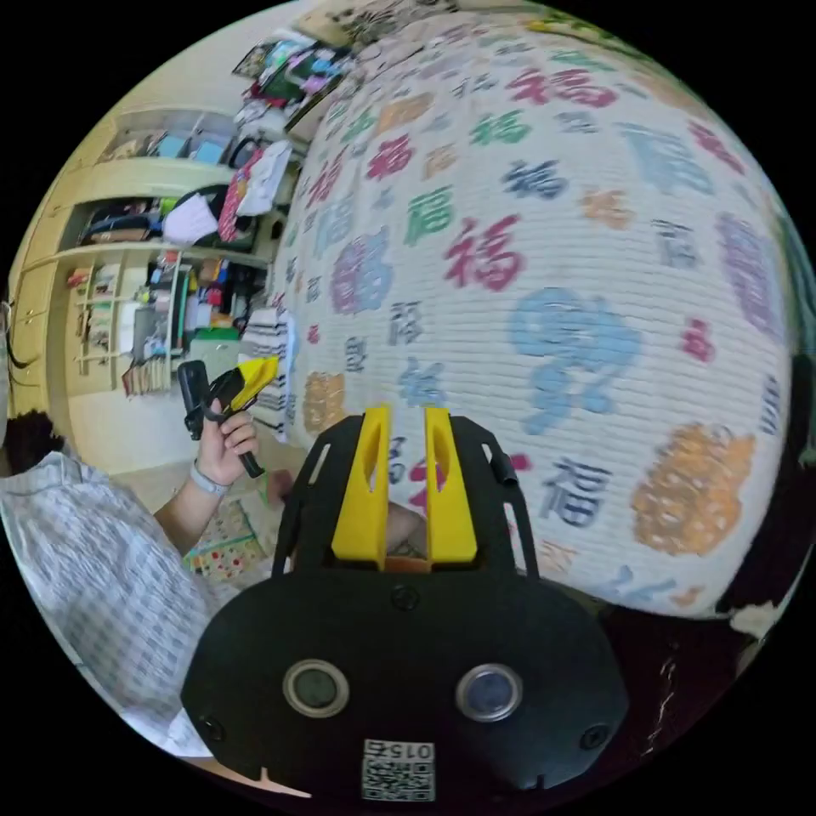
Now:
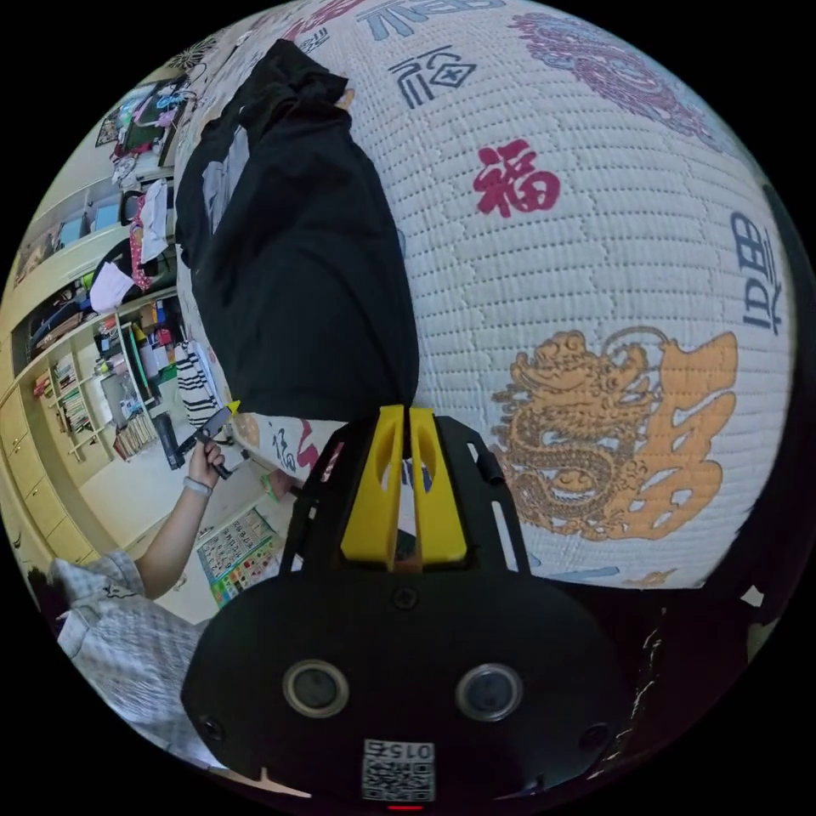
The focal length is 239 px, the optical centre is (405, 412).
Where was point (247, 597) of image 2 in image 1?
on the gripper
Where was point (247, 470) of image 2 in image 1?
hidden
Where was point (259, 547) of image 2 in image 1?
[233, 547]
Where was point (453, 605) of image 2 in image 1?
on the gripper
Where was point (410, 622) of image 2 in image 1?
on the gripper
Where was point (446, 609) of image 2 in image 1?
on the gripper
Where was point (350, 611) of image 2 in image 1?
on the gripper
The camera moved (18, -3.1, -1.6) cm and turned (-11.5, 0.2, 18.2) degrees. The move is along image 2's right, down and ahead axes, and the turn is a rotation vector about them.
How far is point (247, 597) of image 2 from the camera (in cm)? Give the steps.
Match in image 1: it moves with the camera, so can't triangulate
Depth by eye ≈ 4.0 cm
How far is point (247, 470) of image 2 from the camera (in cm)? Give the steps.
Match in image 1: hidden, so can't triangulate
Depth by eye ≈ 201.2 cm
